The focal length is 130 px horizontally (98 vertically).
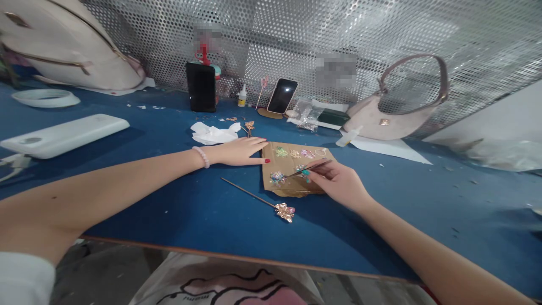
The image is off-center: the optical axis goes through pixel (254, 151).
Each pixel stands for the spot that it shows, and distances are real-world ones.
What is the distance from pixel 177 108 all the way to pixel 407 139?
1001 millimetres

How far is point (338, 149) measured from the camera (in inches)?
16.38

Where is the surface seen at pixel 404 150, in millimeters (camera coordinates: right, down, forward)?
(567, -5, 503)

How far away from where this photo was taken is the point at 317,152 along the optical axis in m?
0.362

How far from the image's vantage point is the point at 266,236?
18.3cm

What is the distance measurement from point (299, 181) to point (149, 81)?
724 millimetres

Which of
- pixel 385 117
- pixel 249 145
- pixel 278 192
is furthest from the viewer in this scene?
pixel 385 117

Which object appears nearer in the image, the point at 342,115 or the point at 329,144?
the point at 329,144

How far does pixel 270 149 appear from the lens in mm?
333

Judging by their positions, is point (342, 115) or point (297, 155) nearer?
point (297, 155)

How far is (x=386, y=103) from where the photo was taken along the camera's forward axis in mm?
510

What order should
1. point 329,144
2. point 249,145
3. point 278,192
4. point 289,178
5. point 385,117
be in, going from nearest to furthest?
1. point 278,192
2. point 289,178
3. point 249,145
4. point 329,144
5. point 385,117

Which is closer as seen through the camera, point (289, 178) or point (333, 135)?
point (289, 178)

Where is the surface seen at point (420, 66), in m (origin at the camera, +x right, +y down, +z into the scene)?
(0.506, -0.343, 0.405)

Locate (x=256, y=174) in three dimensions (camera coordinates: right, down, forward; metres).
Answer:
(0.005, 0.061, 0.268)

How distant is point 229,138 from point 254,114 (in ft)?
0.756

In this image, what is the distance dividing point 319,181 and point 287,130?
27.3 cm

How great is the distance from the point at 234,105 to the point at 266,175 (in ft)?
1.367

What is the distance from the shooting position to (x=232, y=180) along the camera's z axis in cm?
24.7

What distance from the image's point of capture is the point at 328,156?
360 mm

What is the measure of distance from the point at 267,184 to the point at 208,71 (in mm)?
434

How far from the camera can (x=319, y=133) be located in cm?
47.7

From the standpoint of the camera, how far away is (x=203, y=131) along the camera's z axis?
32.1cm
